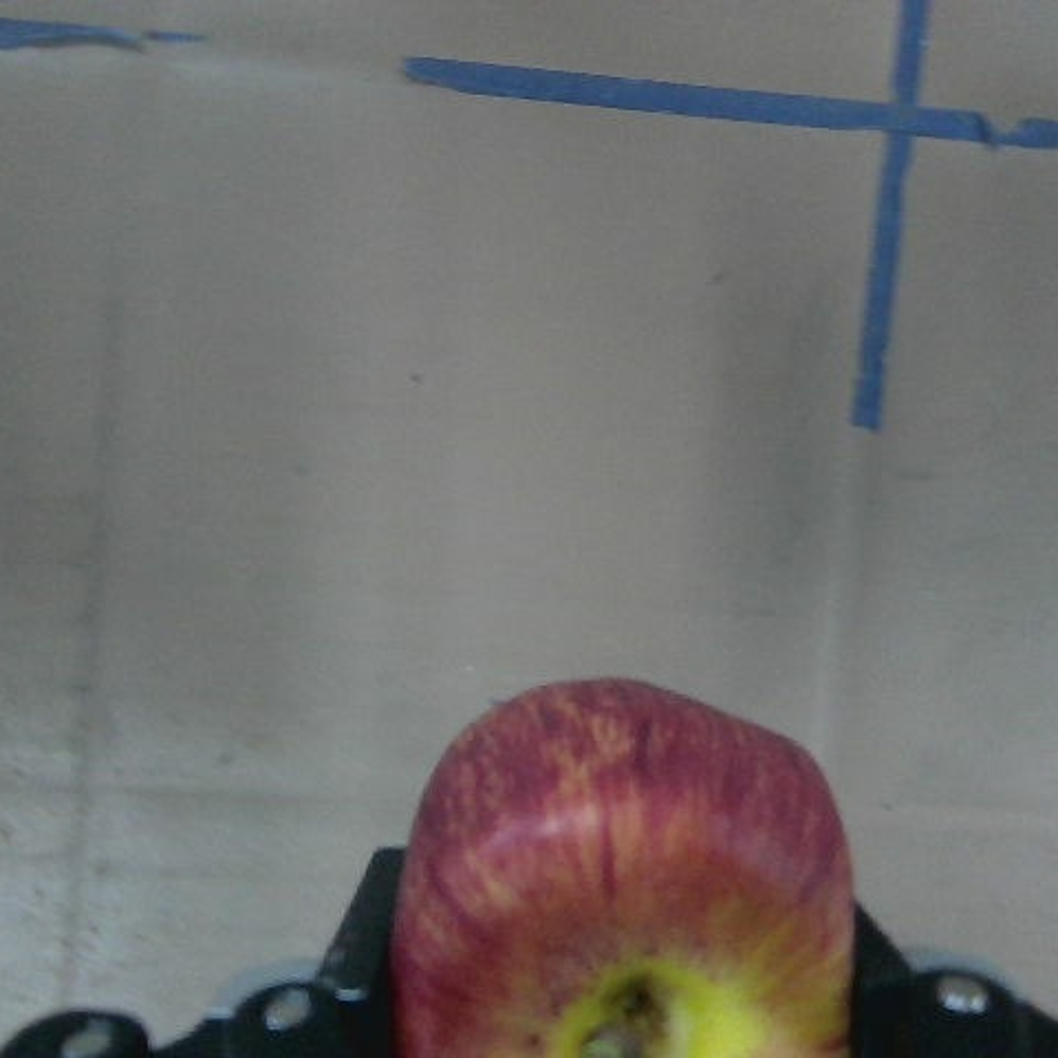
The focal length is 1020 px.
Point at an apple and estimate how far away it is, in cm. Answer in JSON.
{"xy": [627, 887], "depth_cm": 11.4}
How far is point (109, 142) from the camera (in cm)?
32.6
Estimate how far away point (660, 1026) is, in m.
0.117
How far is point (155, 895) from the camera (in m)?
0.337
